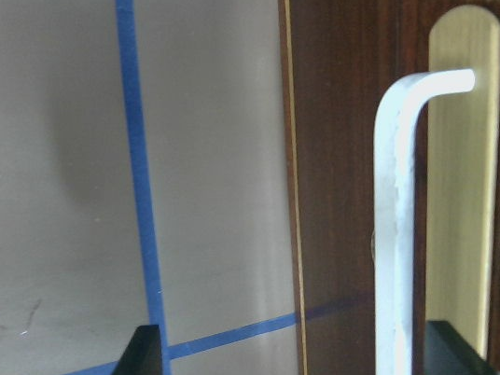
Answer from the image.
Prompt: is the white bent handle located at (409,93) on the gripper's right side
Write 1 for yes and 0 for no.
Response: 1

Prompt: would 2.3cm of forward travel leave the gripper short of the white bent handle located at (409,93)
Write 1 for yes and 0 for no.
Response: 0

